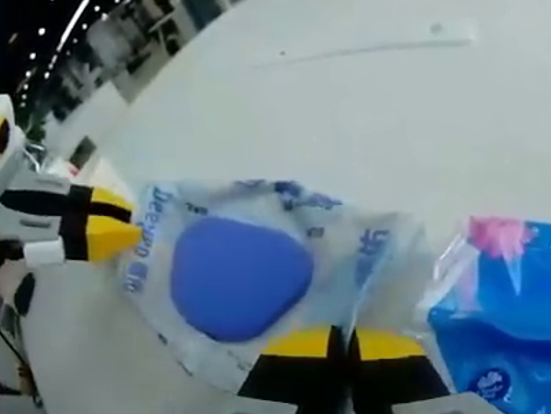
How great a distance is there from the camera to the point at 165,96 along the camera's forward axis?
1.679 ft

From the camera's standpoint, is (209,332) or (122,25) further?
(122,25)

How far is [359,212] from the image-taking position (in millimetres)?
139

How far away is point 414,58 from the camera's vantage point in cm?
22.2

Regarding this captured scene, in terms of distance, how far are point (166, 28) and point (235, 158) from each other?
4.981m

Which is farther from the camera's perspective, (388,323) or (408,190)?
(408,190)

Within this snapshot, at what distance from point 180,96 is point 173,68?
271mm

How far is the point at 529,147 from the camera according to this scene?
0.124 m

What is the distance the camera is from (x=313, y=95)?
0.257 m

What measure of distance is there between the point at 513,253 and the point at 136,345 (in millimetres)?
262

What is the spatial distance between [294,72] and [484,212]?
25.5 cm

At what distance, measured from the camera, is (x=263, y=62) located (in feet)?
1.202

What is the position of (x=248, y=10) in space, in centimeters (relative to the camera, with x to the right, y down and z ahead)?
(-10.7, -54.2, 68.4)

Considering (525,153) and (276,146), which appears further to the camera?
(276,146)

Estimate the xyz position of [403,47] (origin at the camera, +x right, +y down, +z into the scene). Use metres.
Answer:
(0.120, -0.161, 0.240)

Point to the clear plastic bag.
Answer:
[362, 246]

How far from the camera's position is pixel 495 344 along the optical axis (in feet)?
0.233

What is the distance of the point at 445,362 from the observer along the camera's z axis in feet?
0.274
